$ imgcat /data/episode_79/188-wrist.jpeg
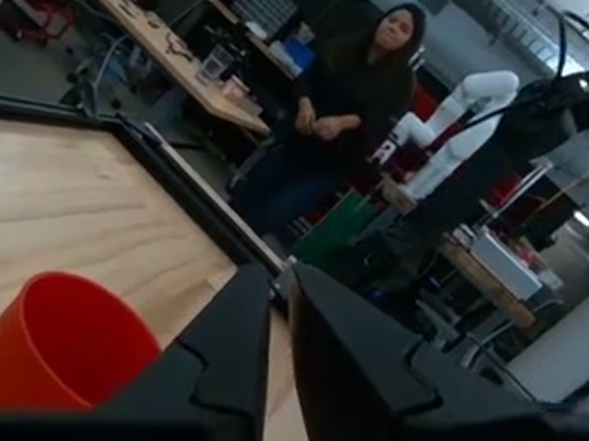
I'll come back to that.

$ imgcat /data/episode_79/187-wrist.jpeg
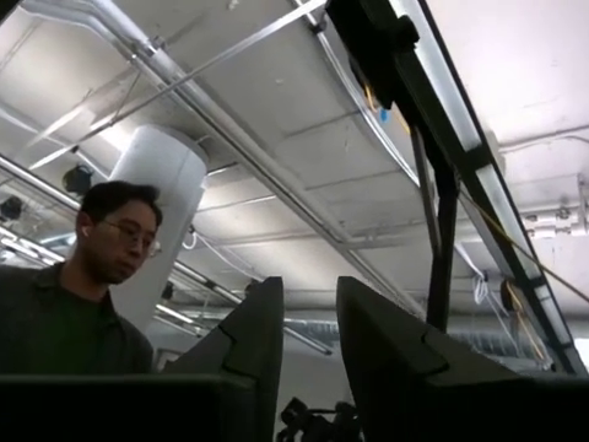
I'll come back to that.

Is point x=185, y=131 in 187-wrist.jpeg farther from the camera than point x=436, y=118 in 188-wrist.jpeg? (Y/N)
Y.
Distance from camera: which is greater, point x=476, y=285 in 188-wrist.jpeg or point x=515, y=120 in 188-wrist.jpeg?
Point x=476, y=285 in 188-wrist.jpeg.
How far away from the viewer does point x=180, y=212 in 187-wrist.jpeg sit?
Roughly 289.6 cm.
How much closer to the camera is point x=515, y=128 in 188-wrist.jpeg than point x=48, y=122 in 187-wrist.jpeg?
264.3 cm.
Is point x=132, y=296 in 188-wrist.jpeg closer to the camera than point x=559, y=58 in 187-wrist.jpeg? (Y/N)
Y.
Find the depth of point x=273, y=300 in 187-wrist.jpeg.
Roughly 8.9 cm.
